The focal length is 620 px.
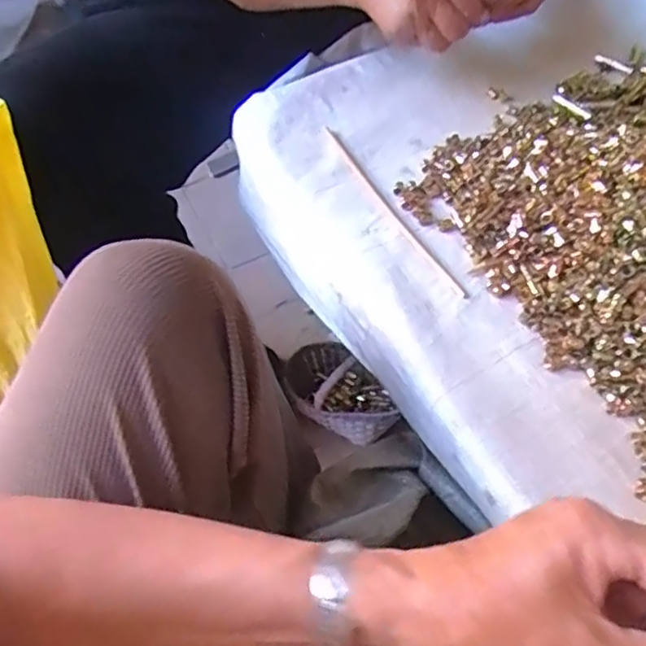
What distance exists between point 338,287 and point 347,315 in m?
0.02

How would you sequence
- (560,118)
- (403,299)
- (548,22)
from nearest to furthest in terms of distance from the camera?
1. (403,299)
2. (560,118)
3. (548,22)

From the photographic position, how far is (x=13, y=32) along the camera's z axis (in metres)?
1.13

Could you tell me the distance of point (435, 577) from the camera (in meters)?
0.25

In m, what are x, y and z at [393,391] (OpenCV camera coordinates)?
(0.052, 0.051, 0.454)

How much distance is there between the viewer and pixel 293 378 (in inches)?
34.52

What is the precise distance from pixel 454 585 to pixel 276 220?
0.39m

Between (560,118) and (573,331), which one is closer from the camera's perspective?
(573,331)

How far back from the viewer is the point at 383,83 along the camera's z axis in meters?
0.62

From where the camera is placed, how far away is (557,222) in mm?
465

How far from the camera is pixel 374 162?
1.804 feet

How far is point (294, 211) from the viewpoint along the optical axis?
1.785 feet

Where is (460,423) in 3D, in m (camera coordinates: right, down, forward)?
(0.088, 0.065, 0.397)

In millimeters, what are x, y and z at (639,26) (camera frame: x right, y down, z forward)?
(341, -320, 666)

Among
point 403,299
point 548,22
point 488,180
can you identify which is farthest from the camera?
point 548,22

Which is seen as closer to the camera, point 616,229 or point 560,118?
point 616,229

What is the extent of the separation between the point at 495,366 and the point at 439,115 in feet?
0.89

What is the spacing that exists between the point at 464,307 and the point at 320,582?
0.816 ft

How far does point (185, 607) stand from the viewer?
0.26 metres

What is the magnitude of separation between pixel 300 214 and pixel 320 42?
1.041 feet

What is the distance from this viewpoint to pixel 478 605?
24.0 centimetres

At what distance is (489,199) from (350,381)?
0.43 meters

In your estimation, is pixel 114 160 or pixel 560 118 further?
pixel 114 160
